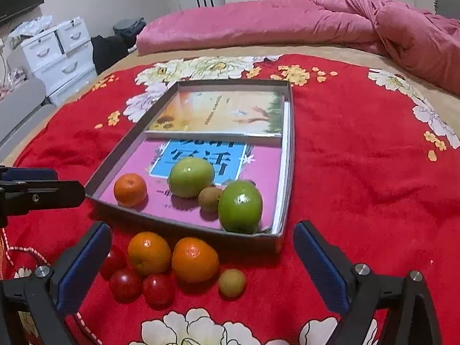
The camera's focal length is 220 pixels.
1. If you guide a person facing the camera toward the smaller red tomato seen at (x=158, y=287) by clock directions, with 12 straight ahead, is it closer to 3 o'clock or 9 o'clock?
3 o'clock
2. Going from the top of the image toward the bottom, which do you get to later: the brighter green fruit seen at (x=191, y=175) or the smaller red tomato seen at (x=158, y=287)?
the smaller red tomato
